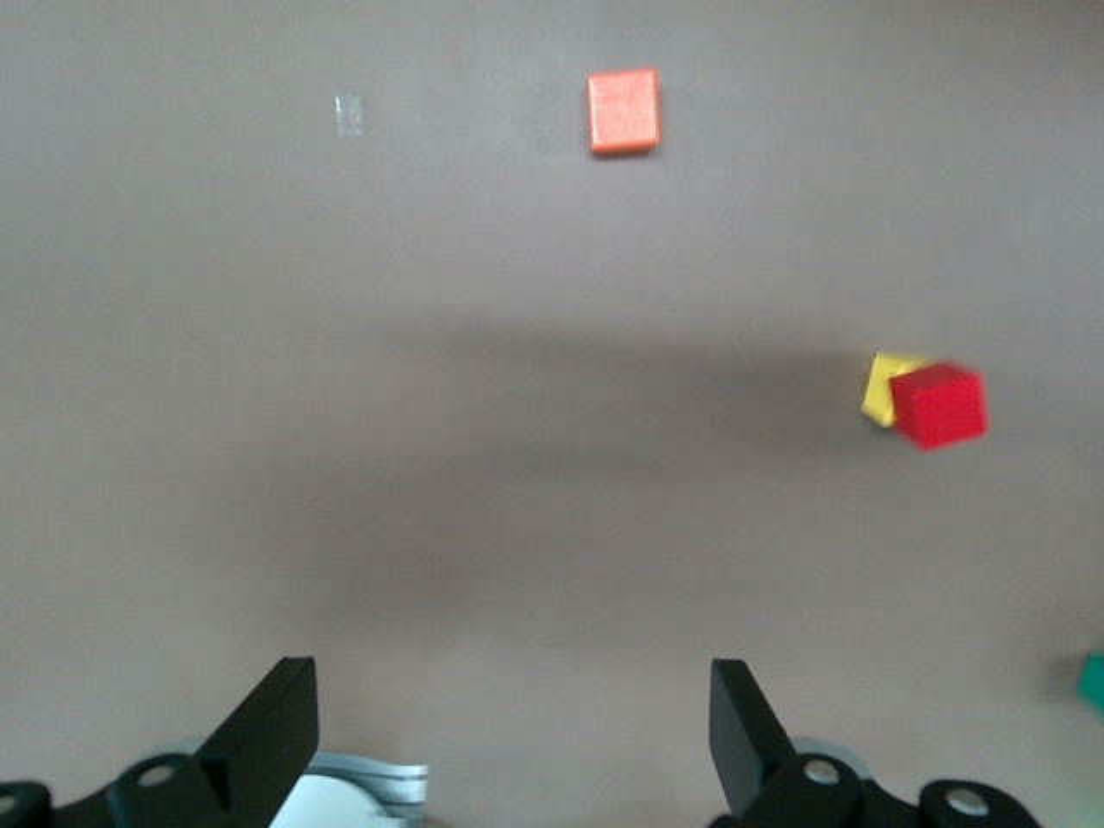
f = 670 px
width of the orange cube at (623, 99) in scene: 4.8 cm
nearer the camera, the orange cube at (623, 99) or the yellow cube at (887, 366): the orange cube
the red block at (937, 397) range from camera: 48.8 cm
